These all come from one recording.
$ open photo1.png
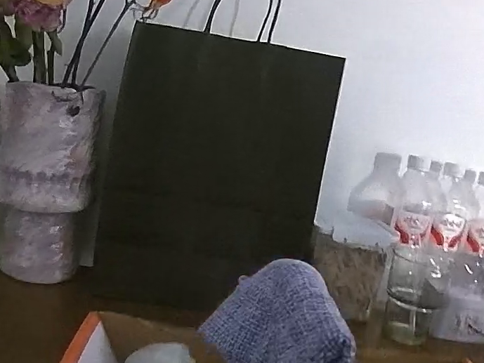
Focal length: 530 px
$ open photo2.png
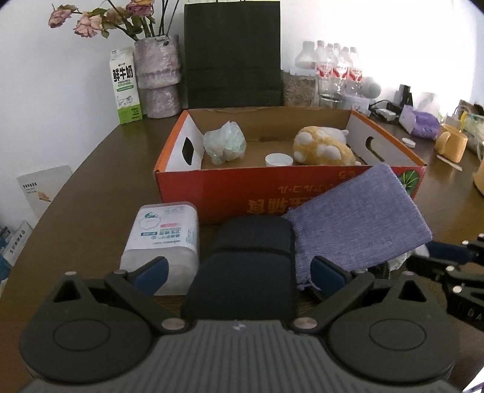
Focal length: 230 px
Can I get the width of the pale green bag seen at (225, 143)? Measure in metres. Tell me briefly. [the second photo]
roughly 0.063 m
